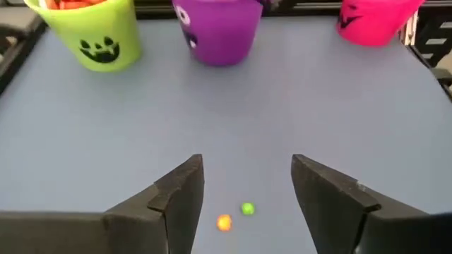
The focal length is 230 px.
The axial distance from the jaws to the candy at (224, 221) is 10.7 cm.
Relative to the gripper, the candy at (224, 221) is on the left.
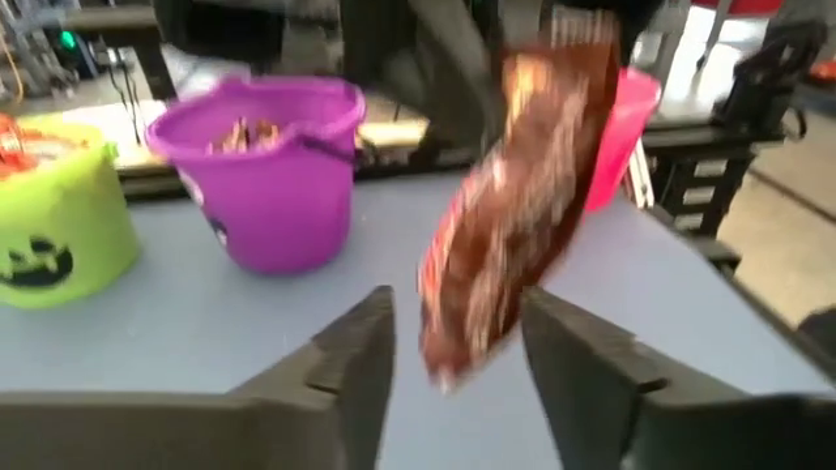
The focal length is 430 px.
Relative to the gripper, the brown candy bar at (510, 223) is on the right.
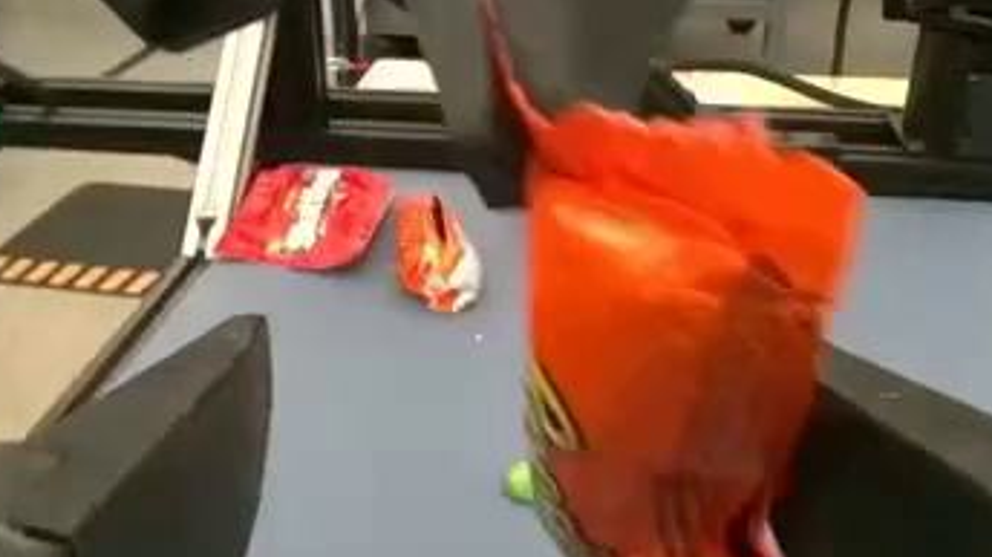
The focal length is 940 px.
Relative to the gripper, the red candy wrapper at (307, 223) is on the left.
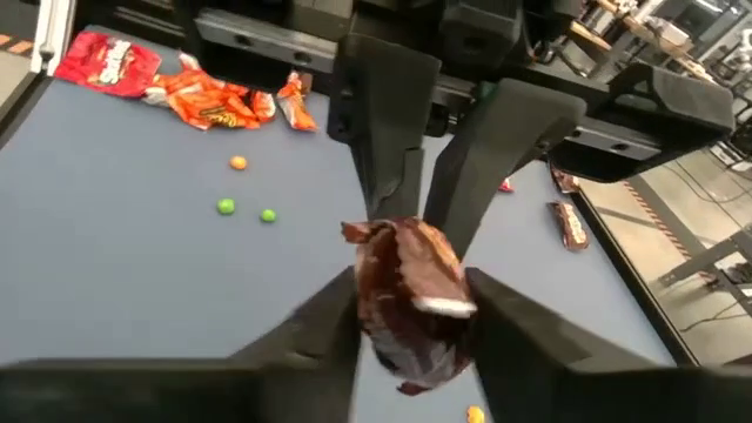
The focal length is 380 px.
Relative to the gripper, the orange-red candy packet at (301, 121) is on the left.
